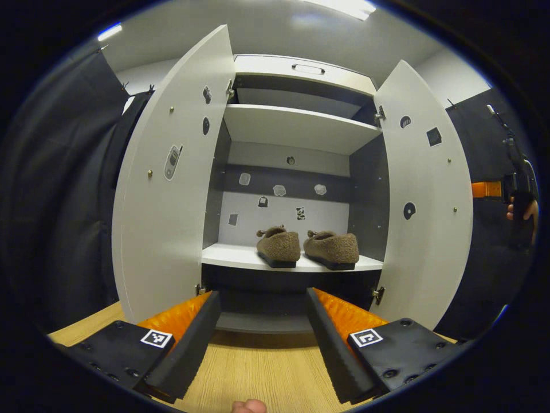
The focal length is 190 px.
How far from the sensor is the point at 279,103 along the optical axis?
2.004 ft

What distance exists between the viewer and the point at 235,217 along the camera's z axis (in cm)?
65.5

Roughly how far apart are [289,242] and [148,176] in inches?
12.06

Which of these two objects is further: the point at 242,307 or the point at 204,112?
the point at 242,307

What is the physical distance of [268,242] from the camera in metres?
0.420

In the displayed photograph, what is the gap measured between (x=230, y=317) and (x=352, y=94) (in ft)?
2.852

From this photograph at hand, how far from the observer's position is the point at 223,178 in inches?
24.82

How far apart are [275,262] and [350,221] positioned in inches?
16.18

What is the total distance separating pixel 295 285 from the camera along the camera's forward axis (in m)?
0.622

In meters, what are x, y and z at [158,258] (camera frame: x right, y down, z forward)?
(-0.151, 0.076, 0.195)

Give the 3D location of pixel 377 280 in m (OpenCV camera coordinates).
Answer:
(0.288, 0.227, 0.410)

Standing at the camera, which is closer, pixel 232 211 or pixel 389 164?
pixel 389 164

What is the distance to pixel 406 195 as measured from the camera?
36.2cm

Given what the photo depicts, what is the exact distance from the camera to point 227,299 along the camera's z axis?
49.7cm

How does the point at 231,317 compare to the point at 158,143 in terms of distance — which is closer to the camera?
the point at 158,143

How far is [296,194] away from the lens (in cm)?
67.4

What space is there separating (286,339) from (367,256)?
0.395 metres

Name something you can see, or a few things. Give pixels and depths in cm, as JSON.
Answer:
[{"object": "white shoe cabinet", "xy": [297, 126], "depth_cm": 53.0}]
